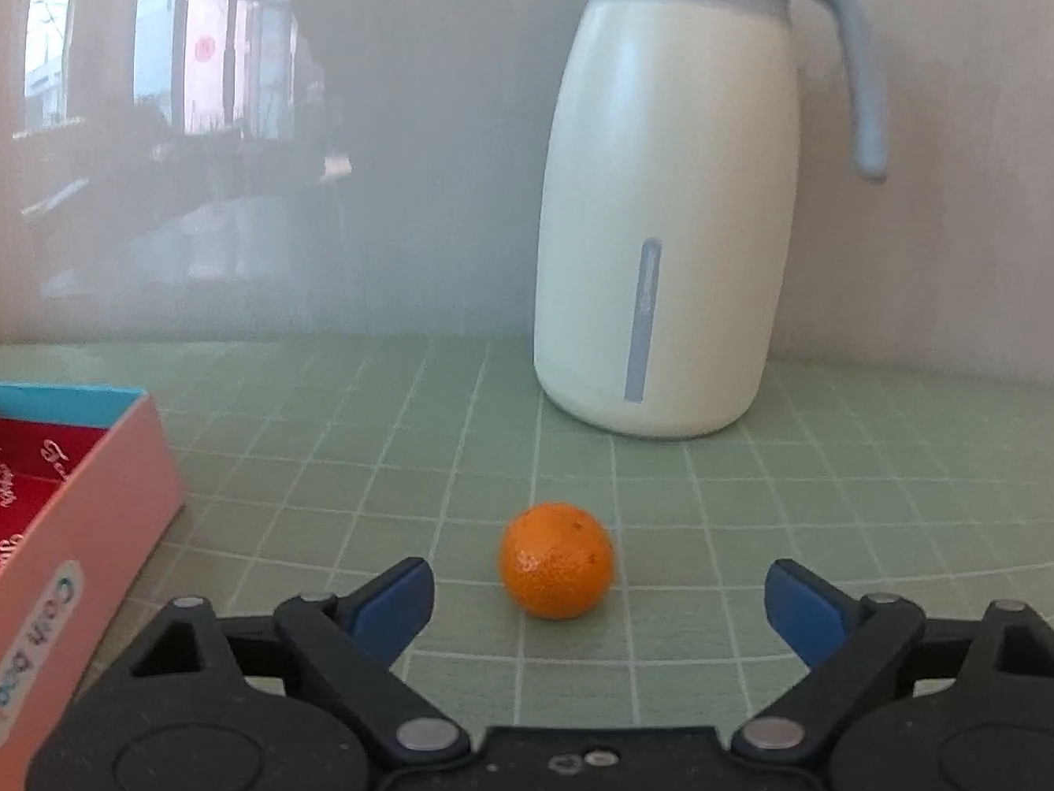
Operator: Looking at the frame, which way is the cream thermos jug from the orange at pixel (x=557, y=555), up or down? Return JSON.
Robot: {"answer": "up"}
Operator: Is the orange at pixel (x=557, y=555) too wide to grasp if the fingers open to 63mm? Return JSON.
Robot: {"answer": false}
